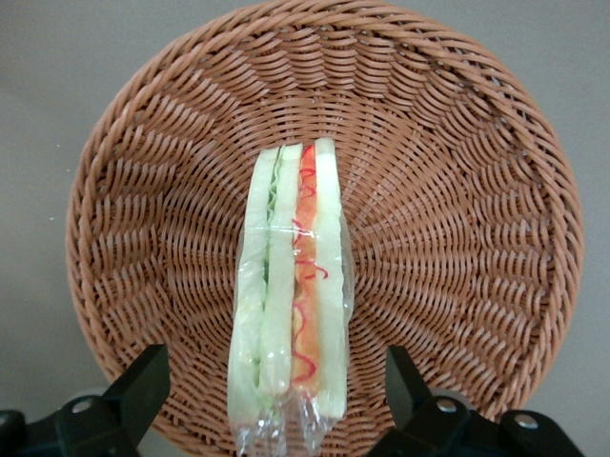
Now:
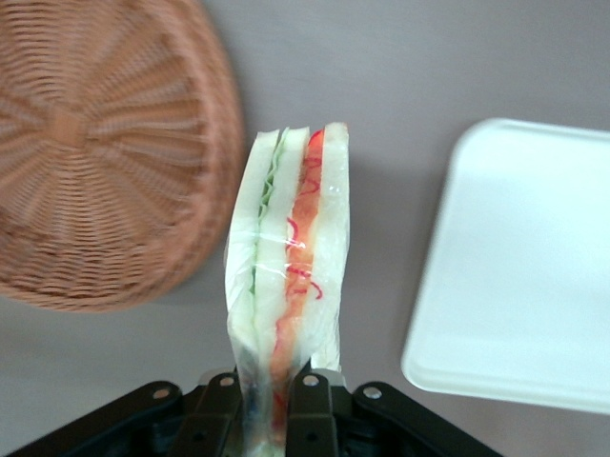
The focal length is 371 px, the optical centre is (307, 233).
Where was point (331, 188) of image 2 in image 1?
moved
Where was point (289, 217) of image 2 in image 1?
moved
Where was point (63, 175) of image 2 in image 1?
hidden
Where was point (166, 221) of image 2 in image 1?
[360, 392]
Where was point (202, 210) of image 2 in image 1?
hidden
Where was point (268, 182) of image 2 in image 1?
moved
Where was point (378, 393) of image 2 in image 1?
on the gripper
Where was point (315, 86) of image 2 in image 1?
[581, 322]
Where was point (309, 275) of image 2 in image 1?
moved
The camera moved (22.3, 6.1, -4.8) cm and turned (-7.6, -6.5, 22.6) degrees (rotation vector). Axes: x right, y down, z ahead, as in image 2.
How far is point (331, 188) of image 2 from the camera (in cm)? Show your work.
Match in image 1: it moved, so can't triangulate
Depth by eye ~ 15.1 cm
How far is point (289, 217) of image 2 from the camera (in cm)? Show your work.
Match in image 1: it moved, so can't triangulate
Depth by eye ~ 14.0 cm
